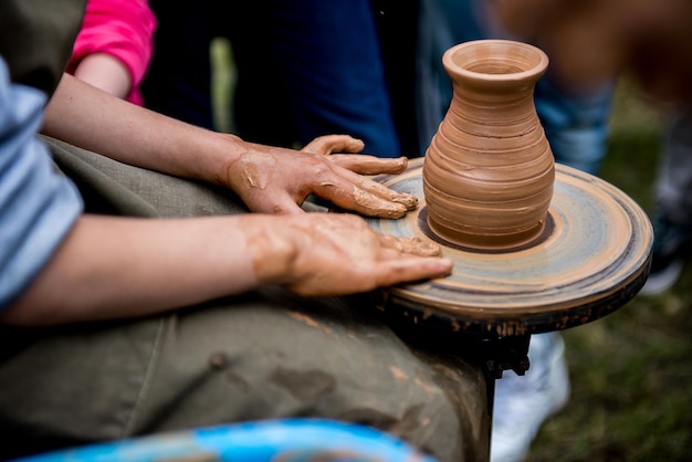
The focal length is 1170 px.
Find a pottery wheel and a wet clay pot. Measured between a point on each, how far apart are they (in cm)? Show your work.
Pottery wheel: at (535, 271), depth ≈ 104.0 cm
Wet clay pot: at (491, 150), depth ≈ 104.9 cm
Difference across the image ≈ 11.5 cm
Depth difference = 104.9 − 104.0 = 0.9 cm
Total distance = √(difference across the image² + depth difference²) = √(11.5² + 0.9²) = 11.5 cm
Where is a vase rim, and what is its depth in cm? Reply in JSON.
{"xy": [496, 58], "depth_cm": 108.4}
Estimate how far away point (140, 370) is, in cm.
91.4
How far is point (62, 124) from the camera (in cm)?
114.0
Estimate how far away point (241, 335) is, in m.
0.943
